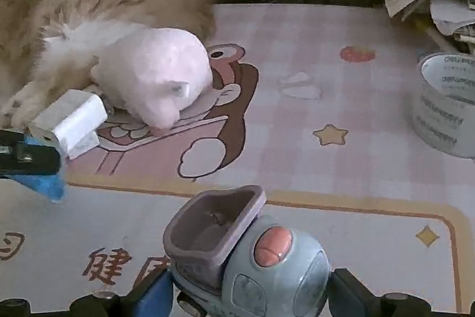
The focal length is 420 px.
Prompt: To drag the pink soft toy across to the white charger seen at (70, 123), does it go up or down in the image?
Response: Down.

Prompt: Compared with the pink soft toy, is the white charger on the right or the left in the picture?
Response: Left.

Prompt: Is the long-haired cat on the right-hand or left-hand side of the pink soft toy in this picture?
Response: Left.

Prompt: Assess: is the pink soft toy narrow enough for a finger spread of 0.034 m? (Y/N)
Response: N.

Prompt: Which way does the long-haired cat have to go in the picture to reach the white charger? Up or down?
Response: Down.

